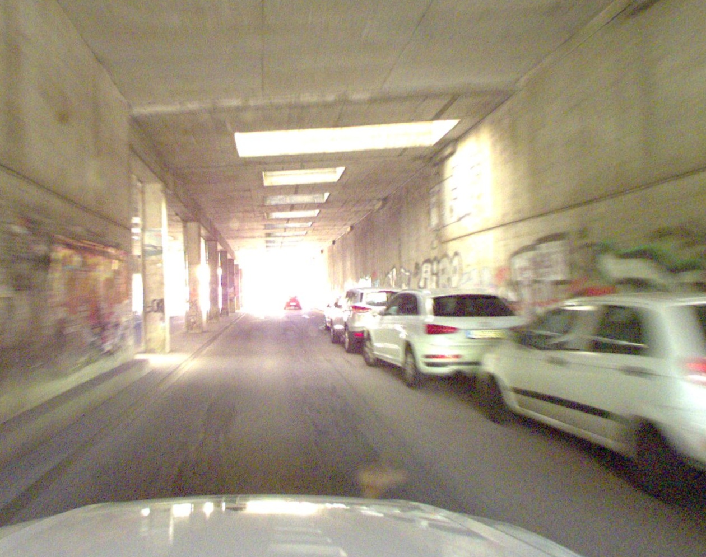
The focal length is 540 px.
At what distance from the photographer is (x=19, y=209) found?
4.85 meters

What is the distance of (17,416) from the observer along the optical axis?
4.63m

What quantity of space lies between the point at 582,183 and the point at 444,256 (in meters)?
6.20

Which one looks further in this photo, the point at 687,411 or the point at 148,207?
the point at 148,207

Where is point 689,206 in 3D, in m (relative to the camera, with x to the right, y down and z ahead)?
(3.62, -0.79, 7.01)

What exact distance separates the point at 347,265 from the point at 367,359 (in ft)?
67.2

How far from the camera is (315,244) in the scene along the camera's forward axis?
3897 centimetres

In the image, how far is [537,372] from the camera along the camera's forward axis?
590 centimetres

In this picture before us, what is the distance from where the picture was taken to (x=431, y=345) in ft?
27.7

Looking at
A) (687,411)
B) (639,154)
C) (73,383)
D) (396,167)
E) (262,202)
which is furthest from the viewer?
(262,202)

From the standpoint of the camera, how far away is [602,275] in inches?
337

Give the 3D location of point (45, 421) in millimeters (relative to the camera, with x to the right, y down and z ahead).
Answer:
(-2977, 1364, 4735)

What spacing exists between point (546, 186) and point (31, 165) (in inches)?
316

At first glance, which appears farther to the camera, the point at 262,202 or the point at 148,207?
the point at 262,202

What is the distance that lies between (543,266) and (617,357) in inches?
211

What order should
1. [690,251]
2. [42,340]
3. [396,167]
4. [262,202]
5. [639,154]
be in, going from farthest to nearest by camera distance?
[262,202] > [396,167] > [639,154] > [690,251] > [42,340]

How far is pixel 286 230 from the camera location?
29.4m

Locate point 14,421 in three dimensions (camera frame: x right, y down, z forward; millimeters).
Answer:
(-3152, 1316, 4520)

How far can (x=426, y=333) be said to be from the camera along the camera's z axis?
8535 mm

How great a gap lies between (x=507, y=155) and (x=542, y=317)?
594 centimetres

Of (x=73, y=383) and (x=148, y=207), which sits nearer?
(x=73, y=383)

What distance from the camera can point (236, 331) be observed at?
70.8ft

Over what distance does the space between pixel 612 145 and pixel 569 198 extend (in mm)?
1181
